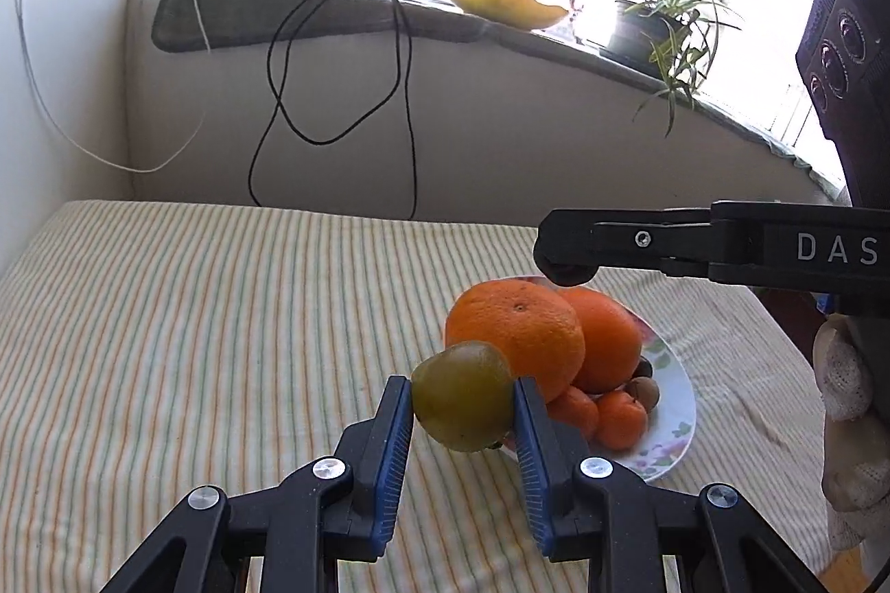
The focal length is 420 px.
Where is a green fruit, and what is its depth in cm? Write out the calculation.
Position in the image: (462, 405)
Edge pixels: (441, 351), (491, 447)
Apparent span = sqrt((491 - 441)**2 + (447 - 351)**2) = 108 px
True span ~ 3.3 cm
Distance = focal length * true span / apparent span = 420 * 3.3 / 108 = 12.8 cm
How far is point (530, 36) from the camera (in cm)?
47.8
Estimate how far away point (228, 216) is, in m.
0.327
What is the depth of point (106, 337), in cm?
20.0
